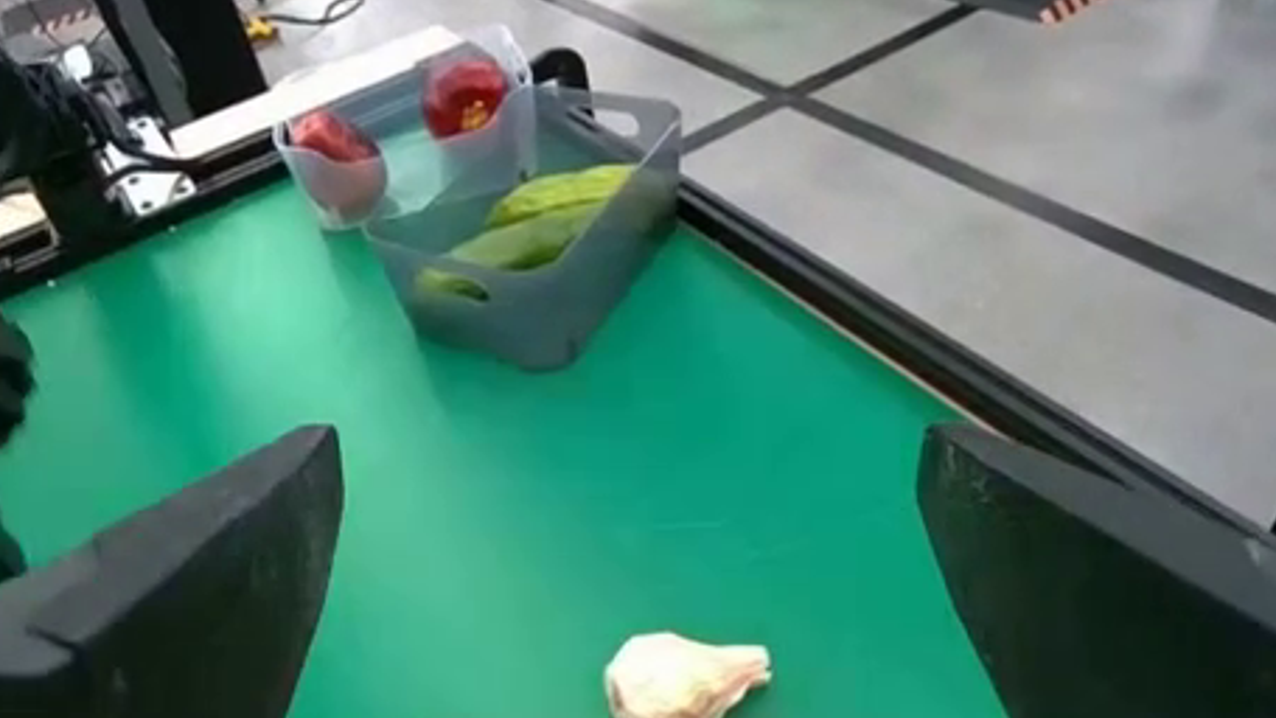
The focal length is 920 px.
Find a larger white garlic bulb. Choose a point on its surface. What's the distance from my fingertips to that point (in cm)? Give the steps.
Where the fingertips would meet: at (627, 475), depth ≈ 10.9 cm
Larger white garlic bulb: at (674, 680), depth ≈ 35.5 cm
Ahead = object depth − fingertip depth = 35.5 − 10.9 = 24.6 cm
Right of the fingertips ≈ 4.2 cm
Down from the fingertips ≈ 12.2 cm
Straight-line distance = √(ahead² + right² + down²) = √(24.6² + 4.2² + 12.2²) = 27.8 cm
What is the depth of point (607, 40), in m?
2.960
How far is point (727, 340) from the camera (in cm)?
54.5
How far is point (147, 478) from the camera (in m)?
0.536
